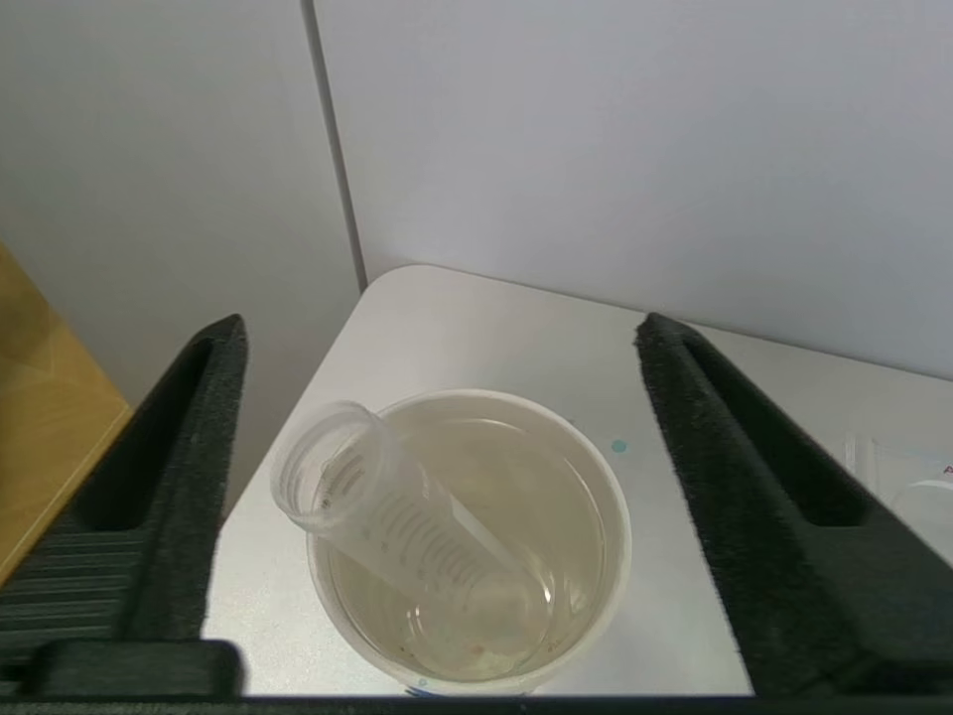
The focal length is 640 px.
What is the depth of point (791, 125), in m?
0.231
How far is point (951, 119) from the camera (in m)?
0.209
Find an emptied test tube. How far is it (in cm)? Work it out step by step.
Pixel: (359, 495)
Opposite edges: (385, 581), (450, 492)
Size in the image = sqrt((450 - 385)^2 + (581 - 492)^2) = 110 px
Real size: about 3.2 cm
Depth = focal length * real size / size in the image = 640 * 3.2 / 110 = 18.6 cm
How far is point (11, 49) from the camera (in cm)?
40.3
